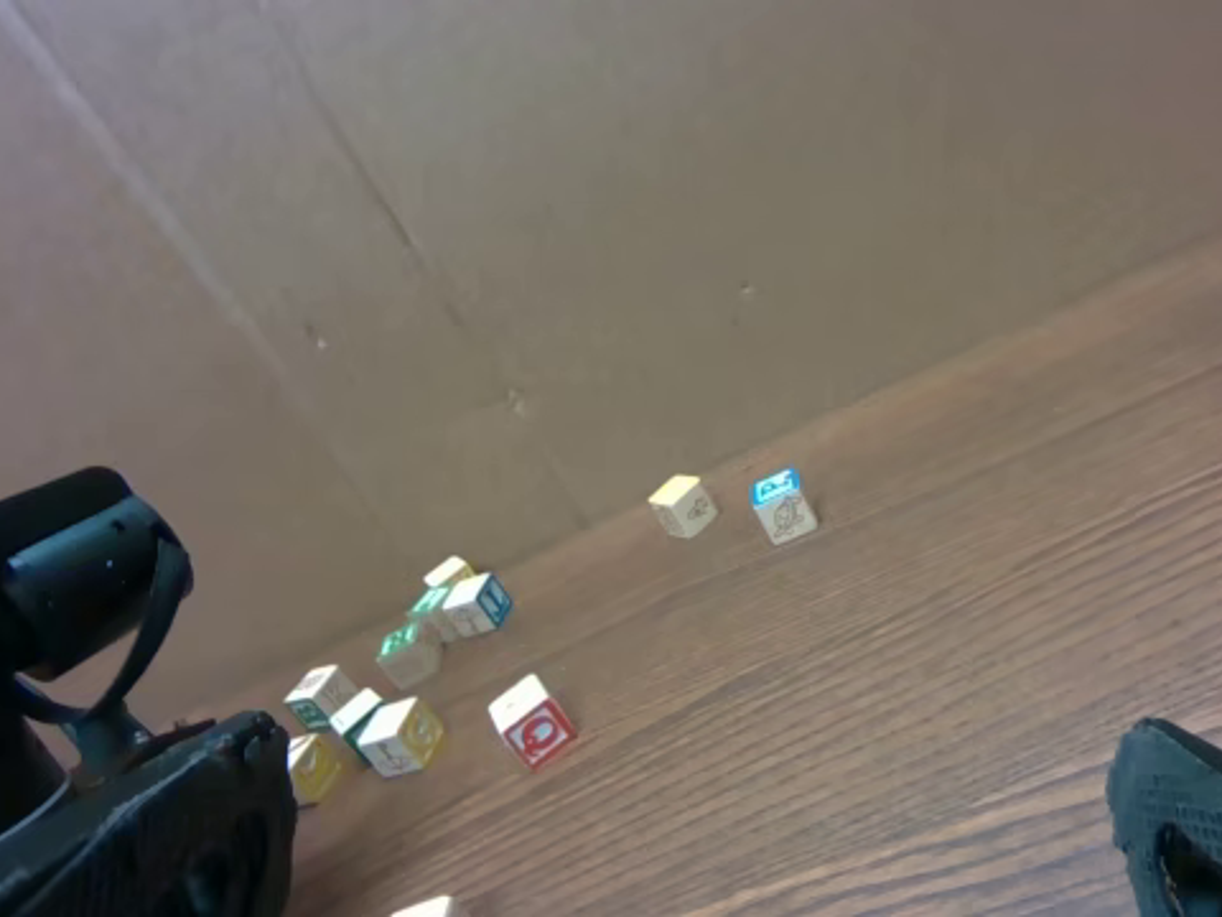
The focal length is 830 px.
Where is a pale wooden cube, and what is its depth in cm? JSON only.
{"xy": [403, 734], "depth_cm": 46.8}
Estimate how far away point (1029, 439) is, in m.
0.473
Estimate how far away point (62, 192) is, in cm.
55.1
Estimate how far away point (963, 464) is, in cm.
48.2
